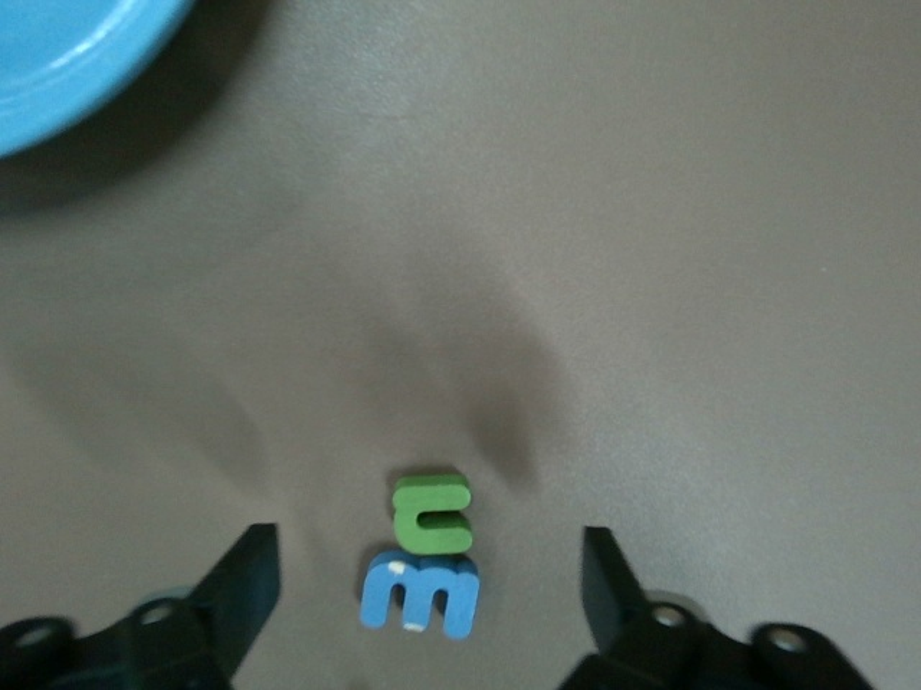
sideways and vertical correction to aim the gripper at the blue letter at pixel x=439, y=574, in centimeters? right: 0.2 / down: 1.1
Does the blue plate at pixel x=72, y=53 lie left or right of the jaws? left
remaining fingertip advance to the blue letter at pixel x=439, y=574, in centimeters? Number only. 1.4
Work out how far the blue plate is from the camera's viewpoint. In centimeters, please. Number only. 14.7
